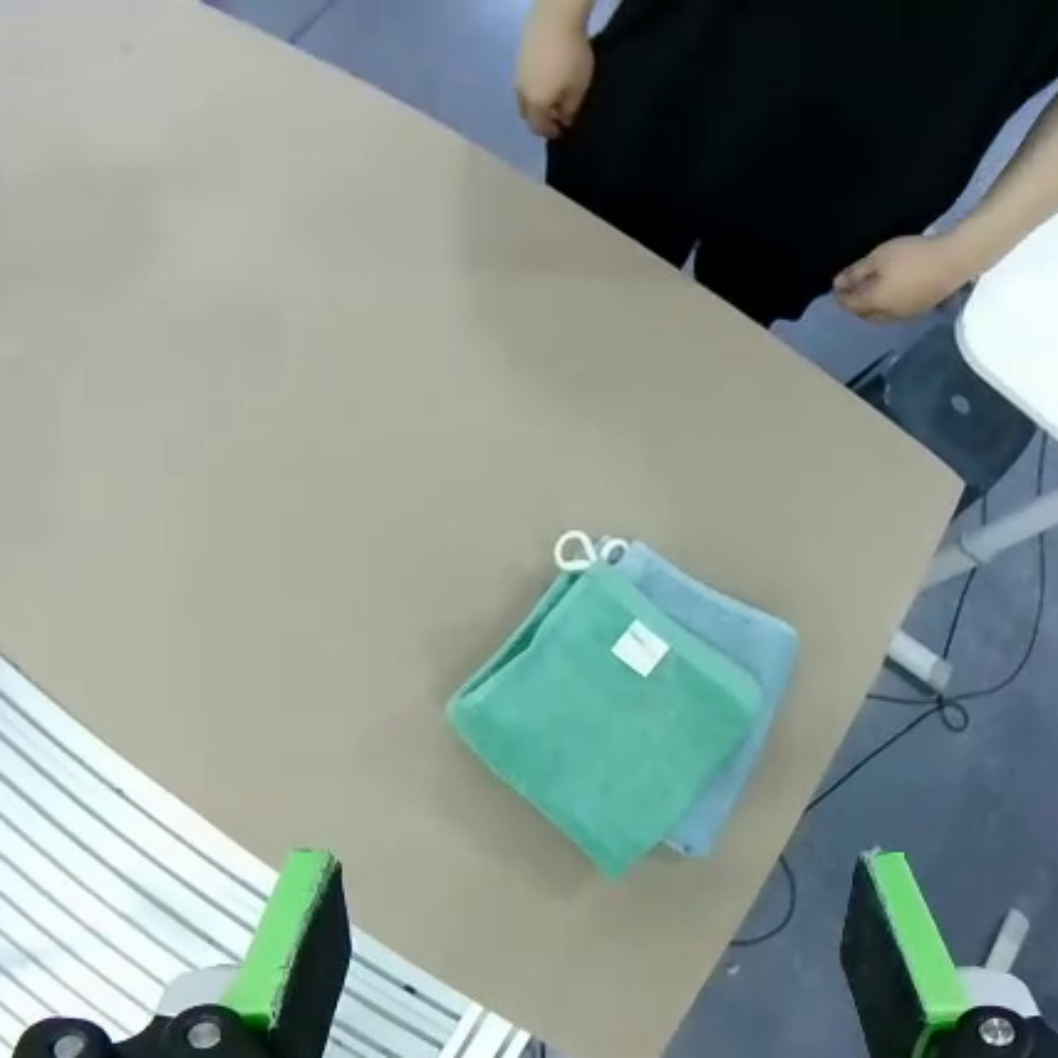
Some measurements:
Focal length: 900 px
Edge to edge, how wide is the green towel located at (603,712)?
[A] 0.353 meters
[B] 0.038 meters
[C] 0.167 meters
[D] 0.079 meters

C

